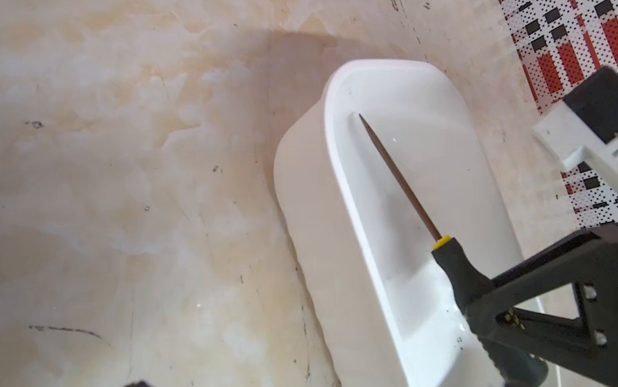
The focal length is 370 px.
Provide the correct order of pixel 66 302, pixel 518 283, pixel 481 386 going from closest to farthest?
1. pixel 66 302
2. pixel 518 283
3. pixel 481 386

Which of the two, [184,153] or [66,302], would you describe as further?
[184,153]

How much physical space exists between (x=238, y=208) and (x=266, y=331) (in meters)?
0.064

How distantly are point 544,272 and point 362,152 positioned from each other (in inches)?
5.62

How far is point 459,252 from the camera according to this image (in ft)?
0.728

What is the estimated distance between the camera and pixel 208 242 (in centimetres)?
19.0

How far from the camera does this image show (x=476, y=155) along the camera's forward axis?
0.905 ft

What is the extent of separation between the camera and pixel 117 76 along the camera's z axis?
0.186 meters

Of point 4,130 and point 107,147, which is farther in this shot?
point 107,147

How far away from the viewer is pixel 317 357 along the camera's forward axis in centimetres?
21.1

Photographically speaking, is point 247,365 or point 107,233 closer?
point 107,233

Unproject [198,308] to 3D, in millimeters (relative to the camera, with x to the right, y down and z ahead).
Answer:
(-53, 52, 178)

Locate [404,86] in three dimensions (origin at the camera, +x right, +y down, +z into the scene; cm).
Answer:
(6.9, -7.1, 26.1)

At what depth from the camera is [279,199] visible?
0.219 meters

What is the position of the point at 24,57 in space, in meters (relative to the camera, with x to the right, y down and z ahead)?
(-0.124, -0.056, 0.162)

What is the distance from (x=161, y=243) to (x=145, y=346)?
4.3 cm

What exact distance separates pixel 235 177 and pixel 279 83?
0.078 metres

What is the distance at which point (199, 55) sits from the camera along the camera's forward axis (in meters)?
0.219

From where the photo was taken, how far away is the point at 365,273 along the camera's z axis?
0.163m

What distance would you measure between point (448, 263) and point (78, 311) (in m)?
0.192

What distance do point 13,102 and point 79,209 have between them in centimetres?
4.9

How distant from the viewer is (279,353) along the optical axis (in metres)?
0.197

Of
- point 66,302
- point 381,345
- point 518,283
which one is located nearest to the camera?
point 66,302
